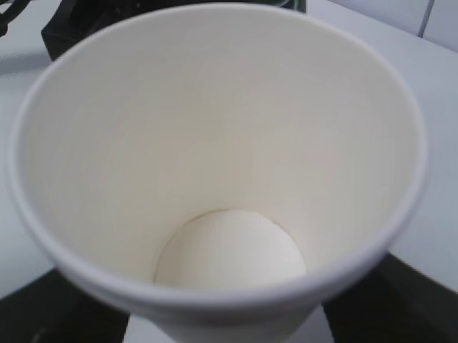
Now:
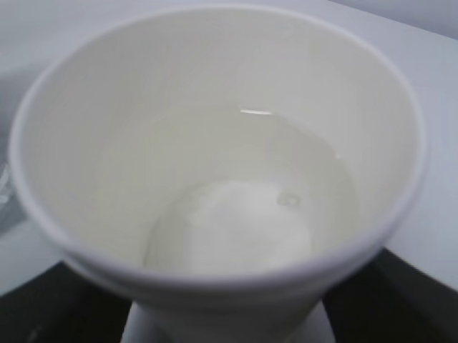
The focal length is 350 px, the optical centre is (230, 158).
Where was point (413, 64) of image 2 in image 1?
out of view
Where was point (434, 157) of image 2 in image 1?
out of view
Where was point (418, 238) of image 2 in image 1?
out of view
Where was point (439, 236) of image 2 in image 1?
out of view
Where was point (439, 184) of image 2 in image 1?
out of view
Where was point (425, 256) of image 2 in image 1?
out of view
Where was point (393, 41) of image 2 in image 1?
out of view
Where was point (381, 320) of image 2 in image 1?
on the gripper
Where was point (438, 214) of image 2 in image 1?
out of view
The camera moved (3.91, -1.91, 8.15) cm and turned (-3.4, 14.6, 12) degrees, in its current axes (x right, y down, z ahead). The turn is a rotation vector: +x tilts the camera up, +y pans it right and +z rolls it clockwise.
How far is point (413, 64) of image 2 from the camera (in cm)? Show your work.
Match in image 1: out of view, so can't triangulate
Estimated depth ≈ 27.0 cm
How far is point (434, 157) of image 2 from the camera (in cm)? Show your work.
Match in image 1: out of view, so can't triangulate
Estimated depth ≈ 18.8 cm
